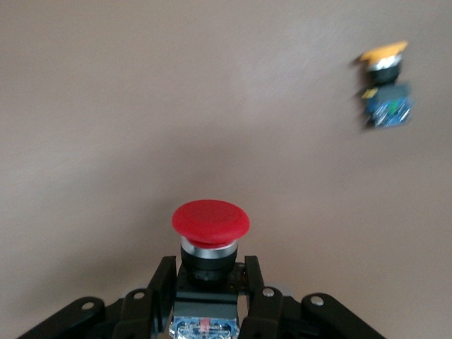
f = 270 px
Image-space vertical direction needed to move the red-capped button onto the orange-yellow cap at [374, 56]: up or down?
Up.

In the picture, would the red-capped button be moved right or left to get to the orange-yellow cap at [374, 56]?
Right.

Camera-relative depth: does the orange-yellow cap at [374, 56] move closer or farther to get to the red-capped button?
Closer.

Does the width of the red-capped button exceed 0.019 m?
Yep.

